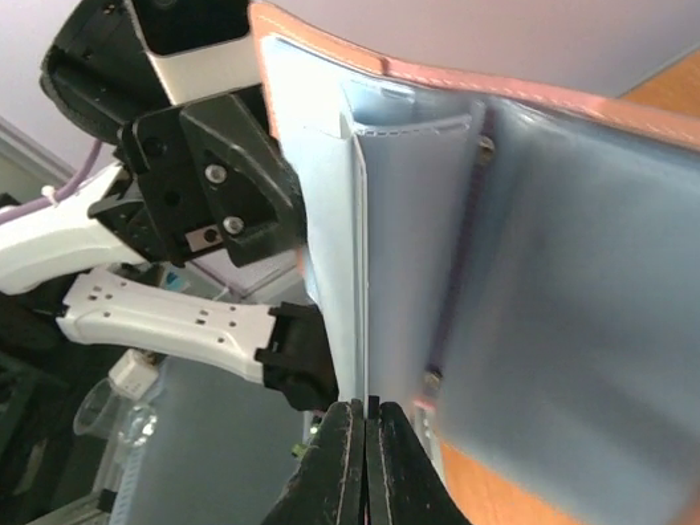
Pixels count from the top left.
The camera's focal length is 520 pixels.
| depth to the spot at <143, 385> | 89.7 cm. |
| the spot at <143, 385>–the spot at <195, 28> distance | 82.1 cm. |
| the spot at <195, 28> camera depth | 18.8 cm. |
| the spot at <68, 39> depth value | 25.0 cm. |
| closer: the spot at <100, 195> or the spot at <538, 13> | The spot at <100, 195>. |
